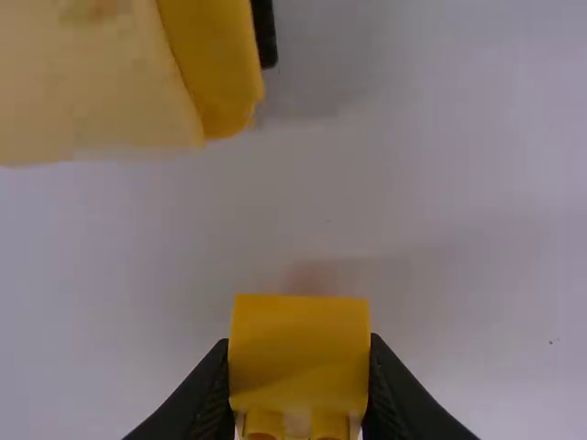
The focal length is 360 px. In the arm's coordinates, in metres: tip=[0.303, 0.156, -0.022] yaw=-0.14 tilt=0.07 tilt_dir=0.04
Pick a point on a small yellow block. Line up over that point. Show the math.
Small yellow block: at (299, 335)
Going straight down, the gripper lands at: (297, 356)
Offset right in the picture ≈ 0.001 m
Offset up in the picture ≈ 0.016 m
Picture right, in the arm's axes = (cos(yaw), sin(yaw)) = (cos(-0.14), sin(-0.14)) = (0.990, -0.140)
Picture up, in the arm's axes = (-sin(yaw), cos(yaw)) = (0.140, 0.990)
Move = offset right × picture right + offset up × picture up = 0.001 × (0.990, -0.140) + 0.016 × (0.140, 0.990) = (0.003, 0.016) m
Goal = tip + move = (0.303, 0.156) + (0.003, 0.016) = (0.306, 0.172) m
Length of the move = √(0.003² + 0.016²) = 0.016 m
Already lined up (within 0.02 m)? 0.016 < 0.02, so yes
